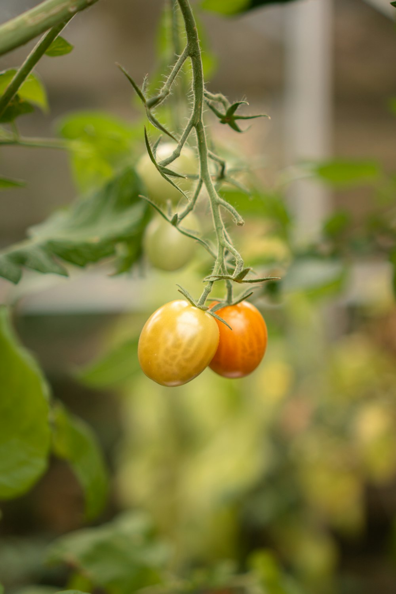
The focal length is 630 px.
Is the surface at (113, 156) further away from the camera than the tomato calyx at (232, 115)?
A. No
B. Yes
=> B
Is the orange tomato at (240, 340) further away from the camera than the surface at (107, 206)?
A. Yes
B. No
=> B
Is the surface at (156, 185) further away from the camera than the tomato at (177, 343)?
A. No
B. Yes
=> B
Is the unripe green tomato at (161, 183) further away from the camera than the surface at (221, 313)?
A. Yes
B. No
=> A
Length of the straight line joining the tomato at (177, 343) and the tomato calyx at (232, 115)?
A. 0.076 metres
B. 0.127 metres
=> A
